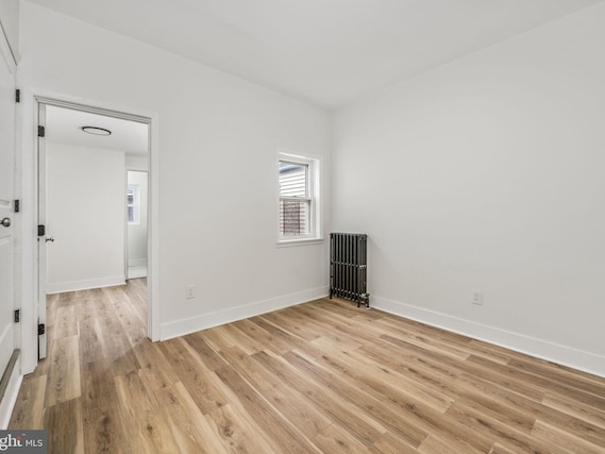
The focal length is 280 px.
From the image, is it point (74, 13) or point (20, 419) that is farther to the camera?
point (74, 13)

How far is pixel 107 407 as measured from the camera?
173 centimetres

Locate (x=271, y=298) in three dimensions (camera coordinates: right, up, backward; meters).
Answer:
(-0.37, -0.87, -3.48)

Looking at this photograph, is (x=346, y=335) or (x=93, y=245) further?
(x=93, y=245)

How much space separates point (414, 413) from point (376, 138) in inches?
114

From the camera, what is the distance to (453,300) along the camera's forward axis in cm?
279

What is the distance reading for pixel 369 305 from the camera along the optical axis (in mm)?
3579

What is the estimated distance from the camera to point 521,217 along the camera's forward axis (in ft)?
7.66

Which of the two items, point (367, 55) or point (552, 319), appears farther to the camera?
point (367, 55)

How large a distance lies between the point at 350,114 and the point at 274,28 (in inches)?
68.8

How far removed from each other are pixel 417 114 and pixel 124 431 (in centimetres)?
355

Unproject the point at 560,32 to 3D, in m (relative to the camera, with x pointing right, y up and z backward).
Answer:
(2.00, 1.51, -2.10)

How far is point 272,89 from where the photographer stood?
343cm

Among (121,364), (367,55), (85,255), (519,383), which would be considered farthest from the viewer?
(85,255)

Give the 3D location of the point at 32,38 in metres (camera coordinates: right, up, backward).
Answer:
(-1.93, 1.35, -2.10)

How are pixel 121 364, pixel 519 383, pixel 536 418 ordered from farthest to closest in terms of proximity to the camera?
1. pixel 121 364
2. pixel 519 383
3. pixel 536 418

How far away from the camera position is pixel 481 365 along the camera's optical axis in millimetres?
2136

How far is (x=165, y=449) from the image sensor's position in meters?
1.41

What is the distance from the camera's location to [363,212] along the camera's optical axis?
367cm

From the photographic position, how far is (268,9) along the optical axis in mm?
2087

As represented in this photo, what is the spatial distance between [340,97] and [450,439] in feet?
11.6

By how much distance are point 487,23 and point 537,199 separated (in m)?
1.47

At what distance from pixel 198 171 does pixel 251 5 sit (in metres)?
1.49
